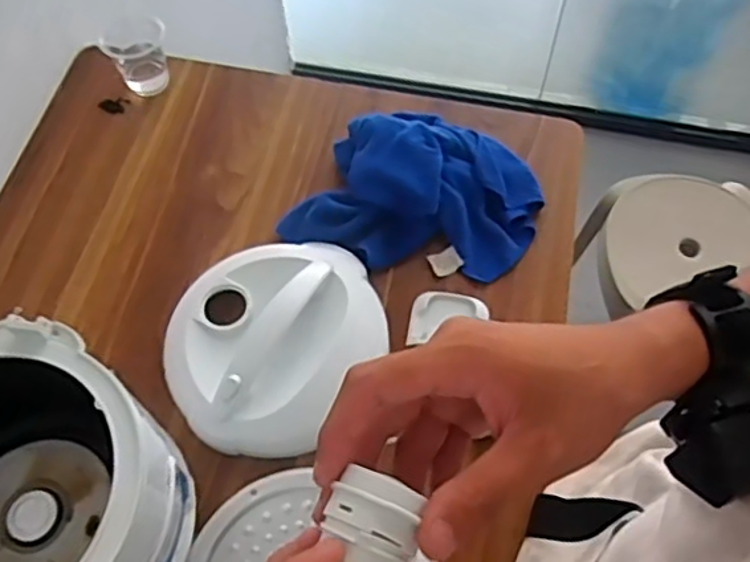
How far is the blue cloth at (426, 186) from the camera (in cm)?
75.2
